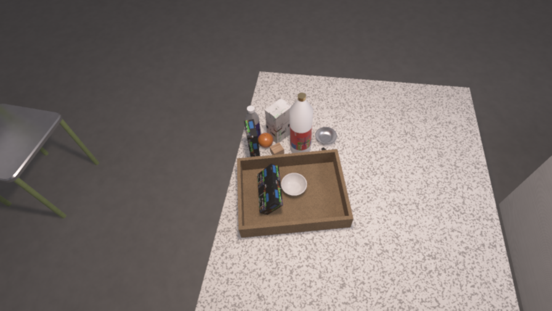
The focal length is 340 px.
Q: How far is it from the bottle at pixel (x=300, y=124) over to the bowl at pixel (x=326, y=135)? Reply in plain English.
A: Estimated: 25 cm.
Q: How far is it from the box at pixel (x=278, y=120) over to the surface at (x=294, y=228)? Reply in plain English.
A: Estimated: 43 cm.
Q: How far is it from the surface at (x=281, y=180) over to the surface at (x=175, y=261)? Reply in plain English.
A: Estimated: 86 cm.
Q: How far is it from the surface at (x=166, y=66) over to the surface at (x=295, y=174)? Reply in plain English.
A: Estimated: 186 cm.
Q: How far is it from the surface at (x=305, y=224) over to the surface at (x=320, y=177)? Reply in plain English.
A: Estimated: 25 cm.
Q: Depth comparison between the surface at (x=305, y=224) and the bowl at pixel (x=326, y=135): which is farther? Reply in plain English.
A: The bowl at pixel (x=326, y=135) is the farther one.
